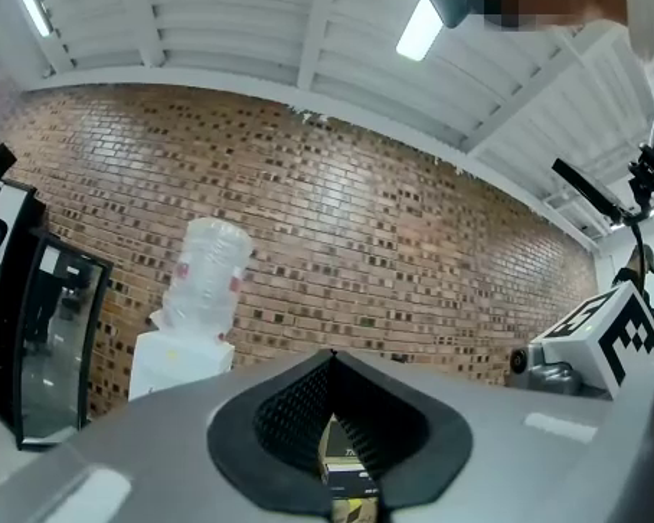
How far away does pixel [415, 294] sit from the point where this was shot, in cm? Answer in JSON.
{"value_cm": 126.0}
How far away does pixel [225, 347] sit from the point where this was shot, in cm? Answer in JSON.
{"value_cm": 73.2}
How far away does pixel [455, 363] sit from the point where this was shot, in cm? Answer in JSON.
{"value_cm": 122.7}
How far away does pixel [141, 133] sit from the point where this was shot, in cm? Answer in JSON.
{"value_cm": 106.1}
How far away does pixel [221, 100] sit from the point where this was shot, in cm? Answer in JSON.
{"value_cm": 125.0}
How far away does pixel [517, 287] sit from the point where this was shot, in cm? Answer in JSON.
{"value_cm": 152.1}
